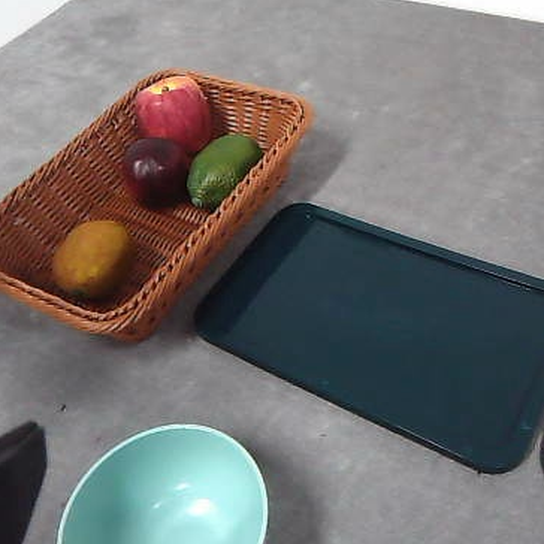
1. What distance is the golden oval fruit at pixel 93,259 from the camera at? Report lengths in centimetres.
Approximately 53.0 centimetres
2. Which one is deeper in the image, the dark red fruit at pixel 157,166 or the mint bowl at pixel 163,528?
The dark red fruit
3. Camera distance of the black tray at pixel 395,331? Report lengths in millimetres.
Approximately 504 millimetres
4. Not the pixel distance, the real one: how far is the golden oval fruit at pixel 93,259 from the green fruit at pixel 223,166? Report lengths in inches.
Approximately 5.3 inches
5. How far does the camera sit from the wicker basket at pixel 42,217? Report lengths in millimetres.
Approximately 597 millimetres
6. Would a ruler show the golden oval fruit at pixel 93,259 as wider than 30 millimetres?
Yes
